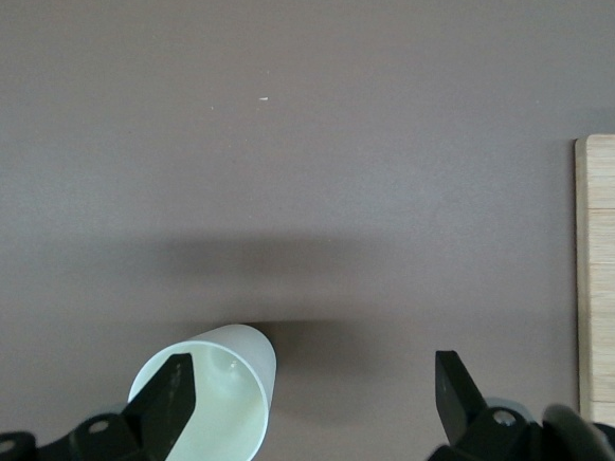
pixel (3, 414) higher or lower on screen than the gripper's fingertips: Lower
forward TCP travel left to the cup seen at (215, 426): 8.7 centimeters
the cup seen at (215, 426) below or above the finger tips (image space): Below
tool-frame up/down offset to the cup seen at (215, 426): Down by 9.1 centimeters
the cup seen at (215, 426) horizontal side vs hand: Left
